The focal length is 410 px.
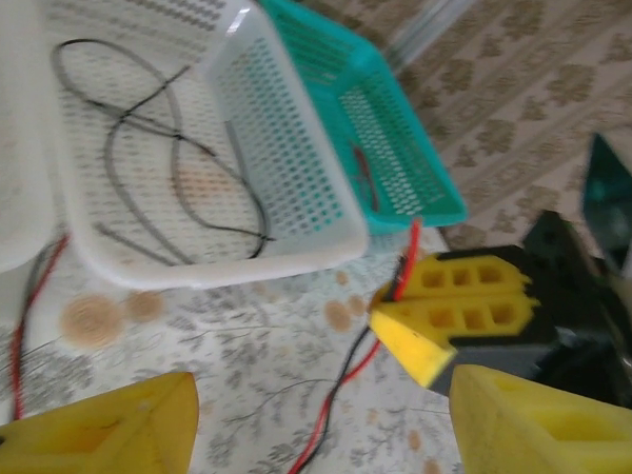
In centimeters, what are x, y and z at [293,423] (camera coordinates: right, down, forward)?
(-2.1, 17.0, 37.1)

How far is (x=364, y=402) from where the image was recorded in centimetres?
43.8

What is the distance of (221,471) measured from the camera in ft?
1.023

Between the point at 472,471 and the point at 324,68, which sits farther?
the point at 324,68

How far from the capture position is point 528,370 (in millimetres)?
158

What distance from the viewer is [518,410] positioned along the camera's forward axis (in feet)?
0.228

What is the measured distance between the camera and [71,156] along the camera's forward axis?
243 mm

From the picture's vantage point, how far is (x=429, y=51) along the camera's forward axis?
2.631 feet

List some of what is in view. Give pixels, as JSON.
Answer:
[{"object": "twisted cables", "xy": [344, 380]}]

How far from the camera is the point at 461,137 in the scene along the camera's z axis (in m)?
0.772

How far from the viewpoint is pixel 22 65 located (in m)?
0.251

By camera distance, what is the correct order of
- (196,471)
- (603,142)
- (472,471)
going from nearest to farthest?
1. (472,471)
2. (603,142)
3. (196,471)

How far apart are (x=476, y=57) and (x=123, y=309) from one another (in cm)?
72.1

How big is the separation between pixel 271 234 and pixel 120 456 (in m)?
0.399

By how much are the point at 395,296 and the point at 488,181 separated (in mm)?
647

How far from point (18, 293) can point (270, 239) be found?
0.233m

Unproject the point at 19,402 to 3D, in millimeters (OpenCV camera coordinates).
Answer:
(-186, 104, 254)

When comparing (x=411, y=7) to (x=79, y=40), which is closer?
(x=79, y=40)
